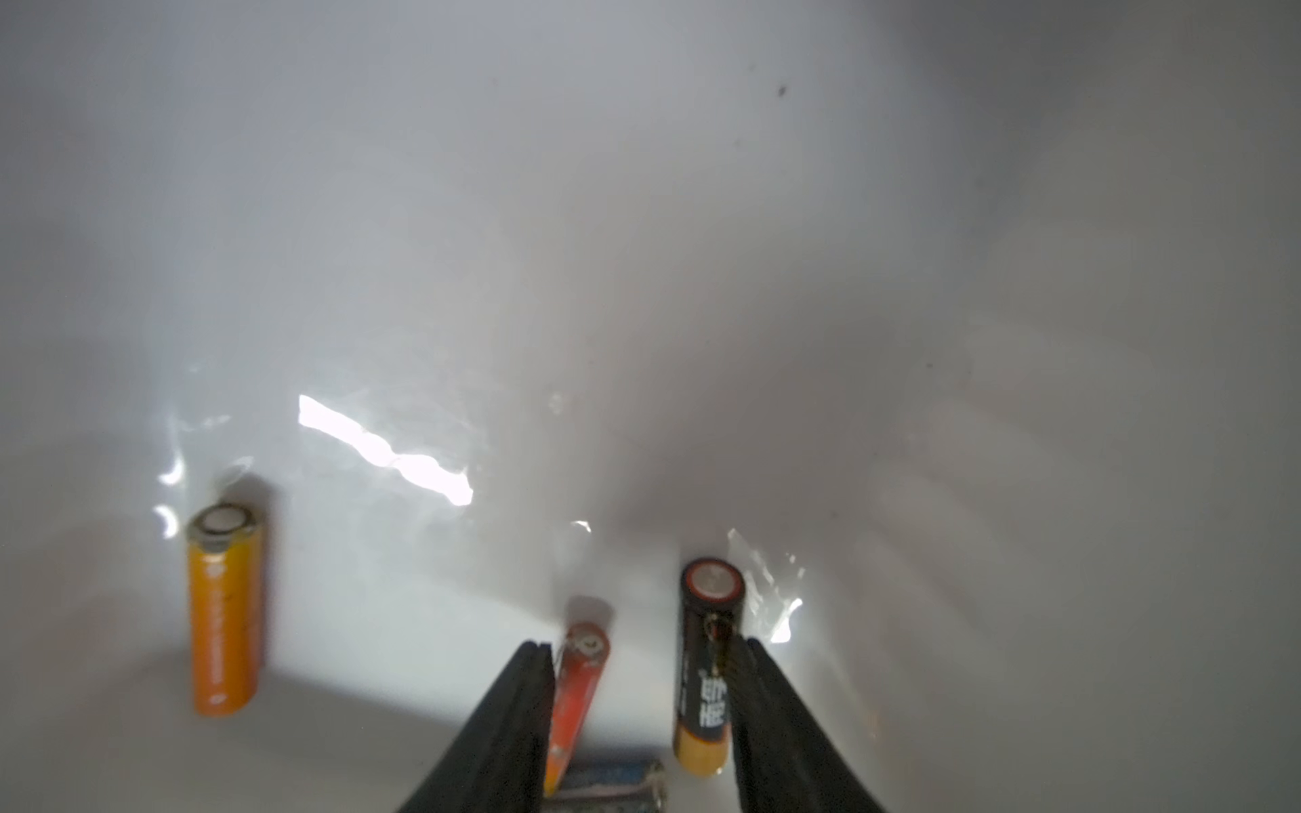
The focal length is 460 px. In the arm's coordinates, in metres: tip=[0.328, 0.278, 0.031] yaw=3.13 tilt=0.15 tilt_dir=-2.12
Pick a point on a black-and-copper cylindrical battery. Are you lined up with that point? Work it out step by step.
Black-and-copper cylindrical battery: pixel (711, 580)
Going straight down, the gripper lands at: (640, 621)
Error right in the picture ≈ 0.015 m
Error up in the picture ≈ 0.014 m
Picture right, in the arm's axes = (cos(yaw), sin(yaw)) = (cos(3.13), sin(3.13)) = (-1.000, 0.012)
Picture up, in the arm's axes = (-sin(yaw), cos(yaw)) = (-0.012, -1.000)
Move = error right × picture right + error up × picture up = 0.015 × (-1.000, 0.012) + 0.014 × (-0.012, -1.000) = (-0.015, -0.014) m
Goal = tip + move = (0.328, 0.278) + (-0.015, -0.014) = (0.313, 0.264) m
Distance to move = √((-0.015)² + (-0.014)²) = 0.021 m
Lined up (within 0.02 m)? 0.021 ≥ 0.02, so no
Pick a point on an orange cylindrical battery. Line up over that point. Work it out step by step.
Orange cylindrical battery: pixel (223, 532)
Going straight down, the gripper lands at: (640, 621)
Error right in the picture ≈ -0.077 m
Error up in the picture ≈ 0.031 m
Picture right, in the arm's axes = (cos(yaw), sin(yaw)) = (cos(3.13), sin(3.13)) = (-1.000, 0.012)
Picture up, in the arm's axes = (-sin(yaw), cos(yaw)) = (-0.012, -1.000)
Move = error right × picture right + error up × picture up = -0.077 × (-1.000, 0.012) + 0.031 × (-0.012, -1.000) = (0.077, -0.032) m
Goal = tip + move = (0.328, 0.278) + (0.077, -0.032) = (0.405, 0.246) m
Distance to move = √(0.077² + (-0.032)²) = 0.083 m
Lined up before the move (within 0.02 m)? 0.083 ≥ 0.02, so no
